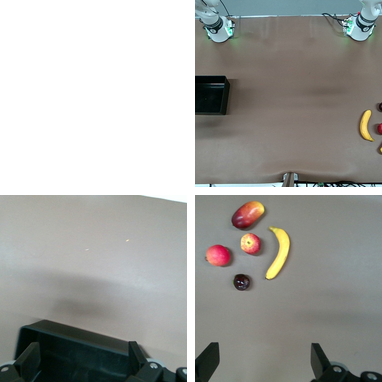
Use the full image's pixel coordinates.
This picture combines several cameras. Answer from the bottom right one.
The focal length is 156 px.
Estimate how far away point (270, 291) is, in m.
0.60
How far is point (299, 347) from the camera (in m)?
0.62
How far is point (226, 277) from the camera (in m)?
0.60
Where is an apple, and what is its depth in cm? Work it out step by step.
Pixel: (250, 244)
Edges: (250, 233), (250, 254)
Span in pixels = 254 - 233 = 21 px
Real span: about 6.7 cm
Depth = focal length * real span / span in pixels = 156 * 6.7 / 21 = 49.8 cm
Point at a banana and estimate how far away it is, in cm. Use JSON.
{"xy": [278, 253], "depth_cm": 54.9}
